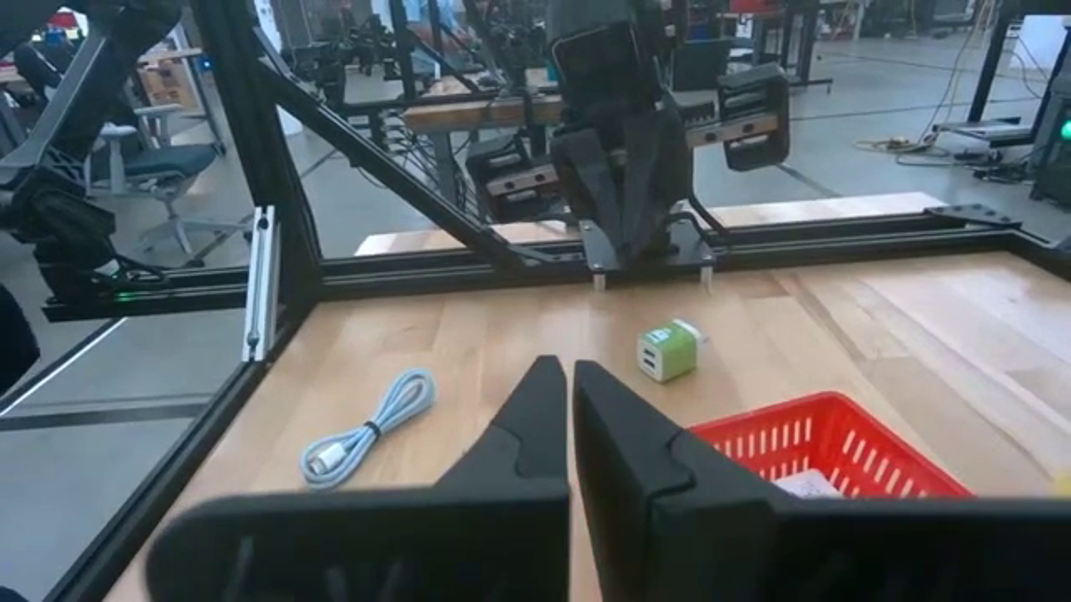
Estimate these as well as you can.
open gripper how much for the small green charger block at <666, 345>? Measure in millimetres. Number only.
51

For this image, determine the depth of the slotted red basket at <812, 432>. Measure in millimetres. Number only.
301

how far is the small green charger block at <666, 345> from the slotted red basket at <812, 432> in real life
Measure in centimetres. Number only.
12.0

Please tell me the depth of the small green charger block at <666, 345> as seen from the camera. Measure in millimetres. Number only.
399

